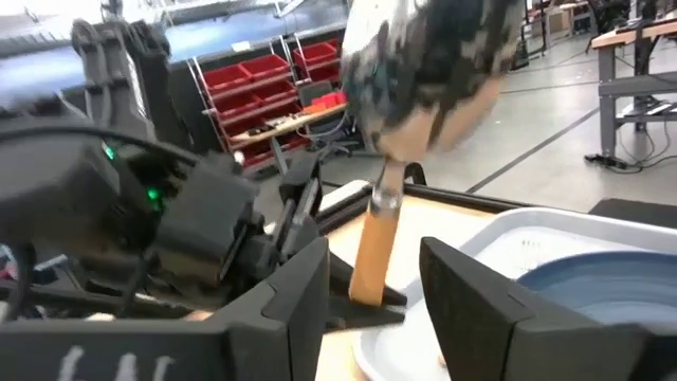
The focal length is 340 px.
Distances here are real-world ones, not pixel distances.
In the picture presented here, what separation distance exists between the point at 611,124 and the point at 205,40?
3944mm

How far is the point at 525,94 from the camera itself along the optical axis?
445.1 centimetres

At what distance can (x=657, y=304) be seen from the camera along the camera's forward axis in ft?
1.004

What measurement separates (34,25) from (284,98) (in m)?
2.532

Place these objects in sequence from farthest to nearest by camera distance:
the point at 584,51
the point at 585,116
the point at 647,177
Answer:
the point at 584,51, the point at 585,116, the point at 647,177

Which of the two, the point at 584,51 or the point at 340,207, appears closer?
the point at 340,207

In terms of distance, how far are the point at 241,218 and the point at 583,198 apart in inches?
91.61

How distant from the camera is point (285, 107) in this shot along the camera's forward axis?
3869 millimetres

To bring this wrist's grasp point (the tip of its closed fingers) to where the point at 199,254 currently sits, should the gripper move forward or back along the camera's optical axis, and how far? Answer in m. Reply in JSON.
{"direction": "forward", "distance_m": 0.054}

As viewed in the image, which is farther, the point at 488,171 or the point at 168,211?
the point at 488,171

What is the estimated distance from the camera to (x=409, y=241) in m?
0.542

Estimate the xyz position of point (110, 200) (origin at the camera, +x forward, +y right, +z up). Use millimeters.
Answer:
(168, -114, -4)

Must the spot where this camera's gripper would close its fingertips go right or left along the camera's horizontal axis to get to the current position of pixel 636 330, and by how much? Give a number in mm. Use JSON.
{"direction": "right", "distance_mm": 21}

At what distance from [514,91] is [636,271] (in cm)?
505.9

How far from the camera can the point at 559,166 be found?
2.417 metres

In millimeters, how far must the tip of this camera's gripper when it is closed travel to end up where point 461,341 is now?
40

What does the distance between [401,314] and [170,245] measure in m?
0.127

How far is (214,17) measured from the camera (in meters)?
4.221

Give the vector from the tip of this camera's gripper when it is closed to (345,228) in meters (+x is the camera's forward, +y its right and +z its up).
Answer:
(0.535, 0.000, -0.048)

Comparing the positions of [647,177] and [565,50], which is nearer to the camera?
[647,177]

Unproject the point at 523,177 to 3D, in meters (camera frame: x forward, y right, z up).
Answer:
(2.417, 1.303, 0.109)

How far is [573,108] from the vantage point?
11.153ft

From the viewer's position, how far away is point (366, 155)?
154.45 inches

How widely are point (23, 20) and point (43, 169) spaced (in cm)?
468.3

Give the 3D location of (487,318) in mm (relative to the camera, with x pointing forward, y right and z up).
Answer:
(66, 28, -24)

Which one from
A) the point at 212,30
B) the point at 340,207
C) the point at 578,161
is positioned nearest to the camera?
the point at 340,207

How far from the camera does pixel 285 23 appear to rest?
4437 mm
